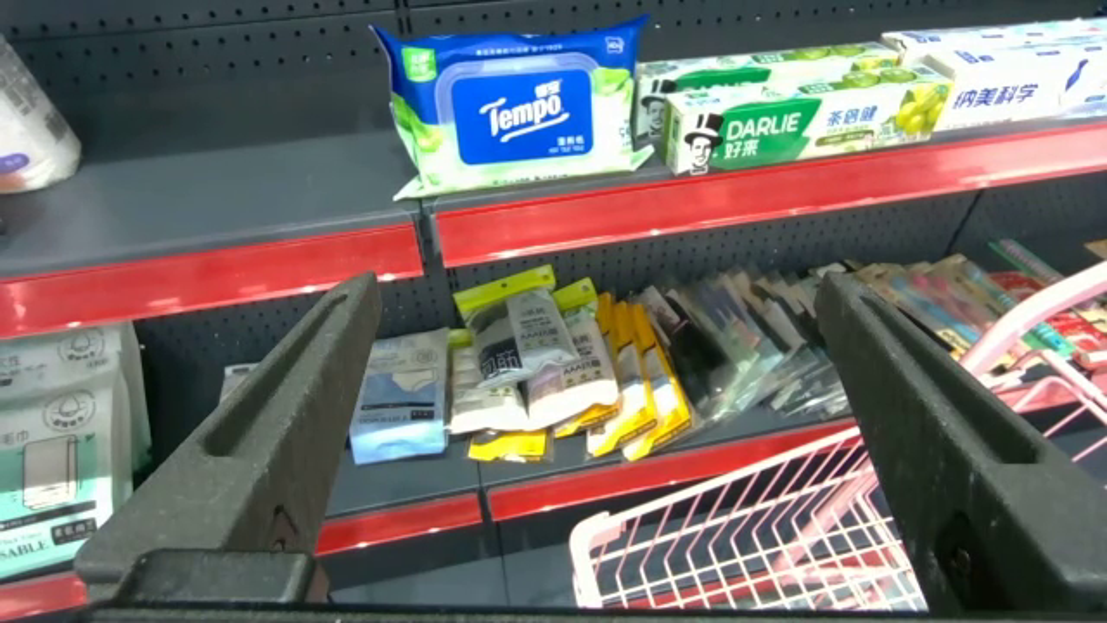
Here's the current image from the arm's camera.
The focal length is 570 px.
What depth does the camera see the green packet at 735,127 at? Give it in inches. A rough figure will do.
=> 16 inches
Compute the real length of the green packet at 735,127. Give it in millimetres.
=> 224 millimetres
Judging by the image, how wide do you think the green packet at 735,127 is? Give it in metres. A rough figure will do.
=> 0.05 metres
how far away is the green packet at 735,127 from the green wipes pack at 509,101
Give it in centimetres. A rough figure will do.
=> 16 centimetres
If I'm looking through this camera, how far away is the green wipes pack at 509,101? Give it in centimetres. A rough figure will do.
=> 39 centimetres
